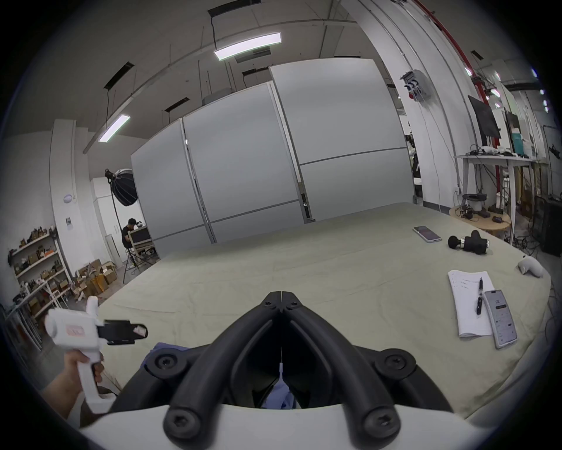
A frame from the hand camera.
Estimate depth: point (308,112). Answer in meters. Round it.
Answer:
approximately 1.3 metres
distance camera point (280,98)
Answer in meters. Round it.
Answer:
approximately 1.3 metres
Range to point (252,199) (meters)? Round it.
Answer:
approximately 1.6 metres
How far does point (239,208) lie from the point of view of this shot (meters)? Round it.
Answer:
approximately 1.6 metres
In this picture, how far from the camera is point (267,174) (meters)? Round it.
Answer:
approximately 1.5 metres
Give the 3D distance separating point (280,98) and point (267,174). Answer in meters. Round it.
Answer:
approximately 0.8 metres
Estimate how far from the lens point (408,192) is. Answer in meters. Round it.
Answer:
approximately 1.4 metres
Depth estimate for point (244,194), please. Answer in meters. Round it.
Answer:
approximately 1.6 metres
